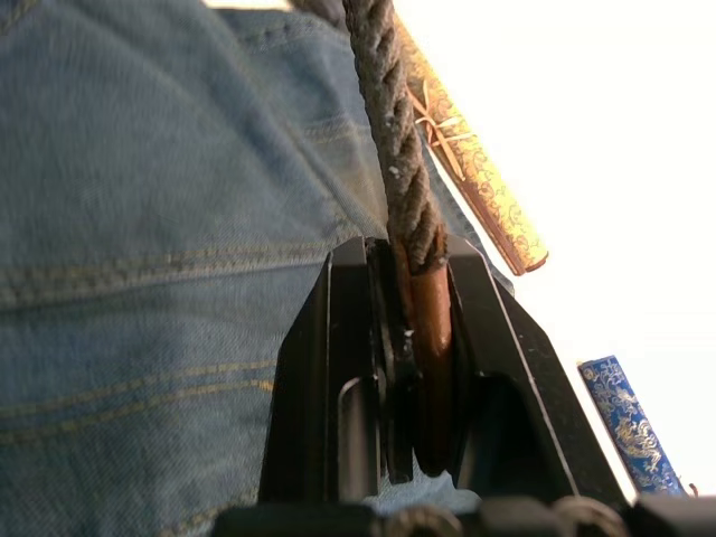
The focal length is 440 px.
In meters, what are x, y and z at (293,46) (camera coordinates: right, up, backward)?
(-0.043, 0.152, -0.304)

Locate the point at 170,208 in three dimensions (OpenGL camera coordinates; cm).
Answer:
(-6.6, 2.0, -15.7)

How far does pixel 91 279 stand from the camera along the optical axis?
123 mm

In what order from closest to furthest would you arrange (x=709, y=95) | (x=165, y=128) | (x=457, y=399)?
1. (x=457, y=399)
2. (x=165, y=128)
3. (x=709, y=95)

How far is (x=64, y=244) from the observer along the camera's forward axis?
12.1 centimetres

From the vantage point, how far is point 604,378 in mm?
481

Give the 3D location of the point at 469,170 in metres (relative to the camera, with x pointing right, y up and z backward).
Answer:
(0.126, 0.103, -0.482)

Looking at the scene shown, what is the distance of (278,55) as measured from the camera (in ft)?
0.933

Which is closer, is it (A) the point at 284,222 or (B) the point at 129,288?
(B) the point at 129,288

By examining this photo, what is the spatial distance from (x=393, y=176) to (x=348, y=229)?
0.187m

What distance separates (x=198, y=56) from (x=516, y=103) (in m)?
0.442

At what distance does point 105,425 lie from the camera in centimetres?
10.9

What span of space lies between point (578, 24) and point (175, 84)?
0.505 metres

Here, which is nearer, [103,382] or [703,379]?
[103,382]

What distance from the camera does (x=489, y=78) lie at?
0.551 metres

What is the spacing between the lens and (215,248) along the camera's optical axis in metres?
0.165

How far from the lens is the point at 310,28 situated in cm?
33.0

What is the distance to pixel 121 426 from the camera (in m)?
0.112

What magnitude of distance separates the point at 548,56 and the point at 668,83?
0.431 feet

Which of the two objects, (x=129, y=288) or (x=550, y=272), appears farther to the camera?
(x=550, y=272)

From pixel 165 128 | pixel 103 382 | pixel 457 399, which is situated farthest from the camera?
pixel 165 128

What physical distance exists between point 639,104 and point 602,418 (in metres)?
0.356
